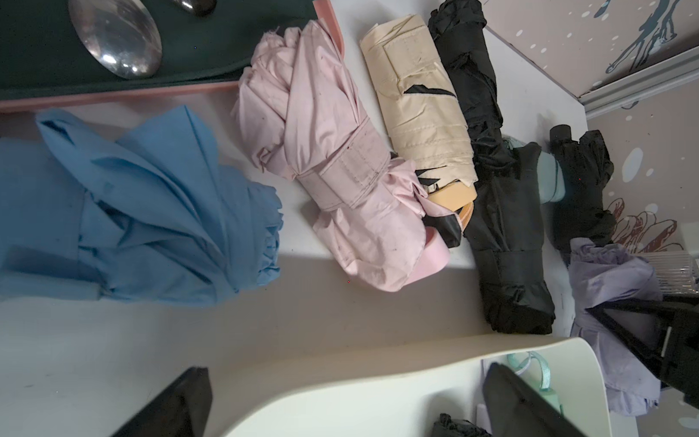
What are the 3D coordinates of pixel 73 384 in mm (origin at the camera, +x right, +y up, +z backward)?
(-130, -73, -137)

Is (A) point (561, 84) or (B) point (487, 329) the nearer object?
(B) point (487, 329)

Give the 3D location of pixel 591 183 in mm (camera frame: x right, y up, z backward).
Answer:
(331, 45, -395)

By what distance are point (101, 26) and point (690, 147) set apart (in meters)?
0.83

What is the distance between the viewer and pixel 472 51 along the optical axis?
0.29 meters

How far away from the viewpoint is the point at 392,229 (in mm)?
189

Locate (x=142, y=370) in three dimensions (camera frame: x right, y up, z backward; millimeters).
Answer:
(-108, -74, -151)

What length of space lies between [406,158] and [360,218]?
0.10 m

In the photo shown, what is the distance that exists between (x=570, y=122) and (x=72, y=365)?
720mm

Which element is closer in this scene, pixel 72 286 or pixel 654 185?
pixel 72 286

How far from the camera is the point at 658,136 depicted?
555 millimetres

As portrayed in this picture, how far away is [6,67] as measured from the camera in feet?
0.44

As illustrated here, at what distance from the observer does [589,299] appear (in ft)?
0.98

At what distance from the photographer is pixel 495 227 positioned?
0.28 metres

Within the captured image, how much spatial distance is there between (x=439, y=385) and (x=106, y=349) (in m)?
0.24

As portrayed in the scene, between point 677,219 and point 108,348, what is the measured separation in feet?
2.65

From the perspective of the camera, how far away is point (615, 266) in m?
0.30

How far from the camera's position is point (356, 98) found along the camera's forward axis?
18.1cm

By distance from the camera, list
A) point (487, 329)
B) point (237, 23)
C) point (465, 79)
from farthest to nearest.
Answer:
1. point (487, 329)
2. point (465, 79)
3. point (237, 23)

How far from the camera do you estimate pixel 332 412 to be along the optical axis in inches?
7.91

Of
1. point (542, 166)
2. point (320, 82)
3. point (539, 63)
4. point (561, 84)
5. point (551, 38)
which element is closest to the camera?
point (320, 82)

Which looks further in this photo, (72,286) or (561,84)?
(561,84)

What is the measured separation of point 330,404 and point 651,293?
32.1 centimetres
